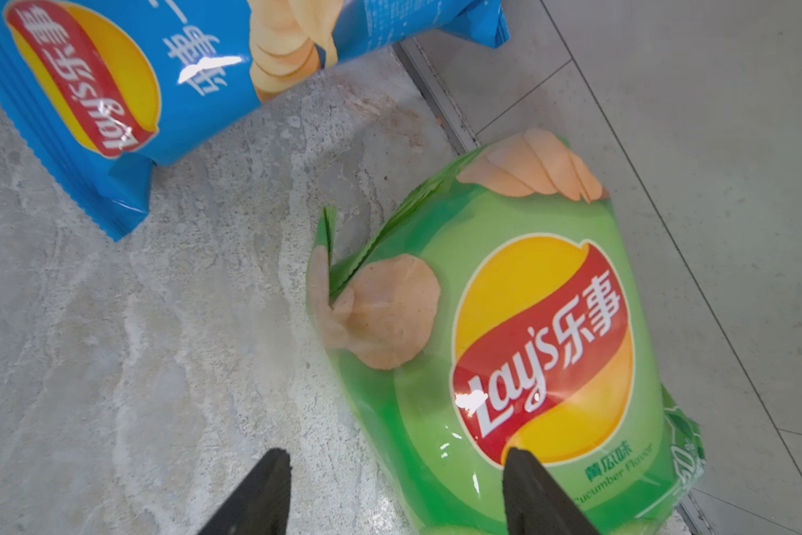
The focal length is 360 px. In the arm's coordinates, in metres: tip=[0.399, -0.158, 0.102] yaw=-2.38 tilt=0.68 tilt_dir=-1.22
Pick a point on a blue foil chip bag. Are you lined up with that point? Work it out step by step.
Blue foil chip bag: pixel (133, 27)
Where the gripper would land if lowered vertically: (370, 429)
Error right in the image ≈ -0.077 m
Error up in the image ≈ 0.112 m
Image right, in the arm's axes = (cos(yaw), sin(yaw)) = (cos(-2.38), sin(-2.38)) = (-0.724, -0.690)
Image up, in the arm's axes = (-sin(yaw), cos(yaw)) = (0.690, -0.724)
Move = error right × image right + error up × image up = -0.077 × (-0.724, -0.690) + 0.112 × (0.690, -0.724) = (0.133, -0.028) m
New position = tip + move = (0.399, -0.158) + (0.133, -0.028) = (0.532, -0.186) m
Length of the move = √(0.133² + (-0.028)²) = 0.136 m
Lined up (within 0.02 m)? 0.136 ≥ 0.02, so no
